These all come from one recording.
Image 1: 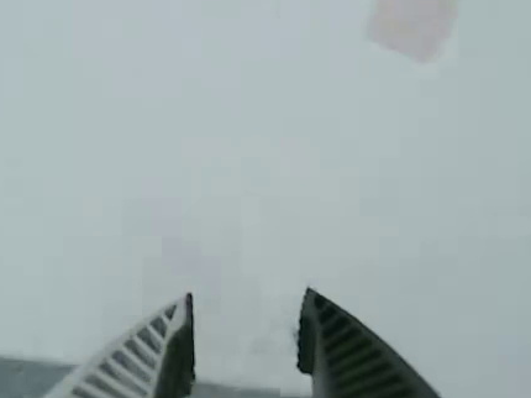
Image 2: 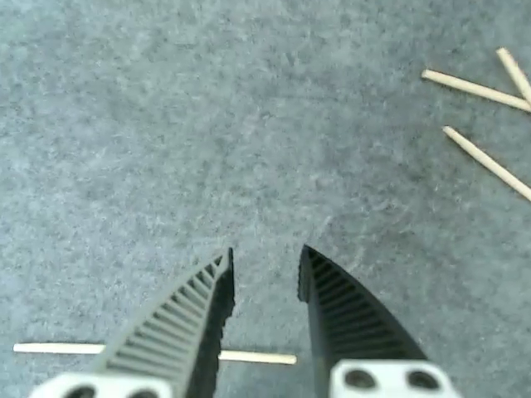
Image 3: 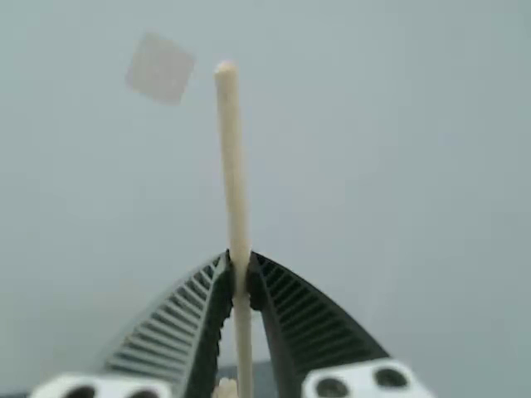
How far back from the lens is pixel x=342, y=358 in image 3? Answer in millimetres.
83
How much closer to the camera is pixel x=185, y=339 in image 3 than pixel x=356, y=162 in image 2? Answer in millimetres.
158
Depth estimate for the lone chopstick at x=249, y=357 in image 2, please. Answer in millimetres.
263
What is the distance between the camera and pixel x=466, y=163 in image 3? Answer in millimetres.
440
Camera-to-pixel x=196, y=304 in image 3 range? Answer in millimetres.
101
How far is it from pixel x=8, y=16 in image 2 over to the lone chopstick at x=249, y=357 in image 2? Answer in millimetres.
266
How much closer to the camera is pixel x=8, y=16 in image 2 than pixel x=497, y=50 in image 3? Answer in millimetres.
207
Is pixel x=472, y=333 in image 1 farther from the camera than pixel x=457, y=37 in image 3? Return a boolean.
true
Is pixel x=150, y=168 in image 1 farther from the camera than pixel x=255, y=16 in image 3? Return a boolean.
true
